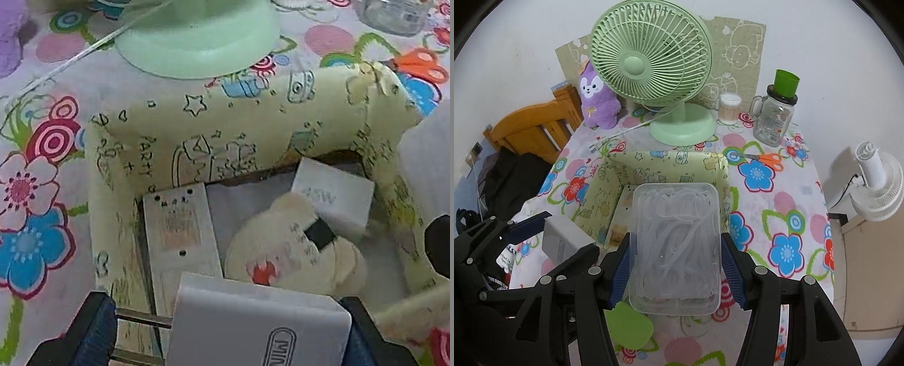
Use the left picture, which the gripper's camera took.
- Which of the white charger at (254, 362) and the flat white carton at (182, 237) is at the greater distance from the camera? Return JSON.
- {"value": "flat white carton"}
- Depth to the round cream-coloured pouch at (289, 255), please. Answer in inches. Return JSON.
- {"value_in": 9.8}
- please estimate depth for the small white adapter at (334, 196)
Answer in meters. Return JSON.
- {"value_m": 0.277}
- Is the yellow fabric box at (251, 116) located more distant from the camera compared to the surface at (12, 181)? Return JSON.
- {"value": false}
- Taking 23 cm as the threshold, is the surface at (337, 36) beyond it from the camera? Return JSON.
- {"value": true}
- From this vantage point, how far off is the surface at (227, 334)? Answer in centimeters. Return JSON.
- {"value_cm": 9.6}
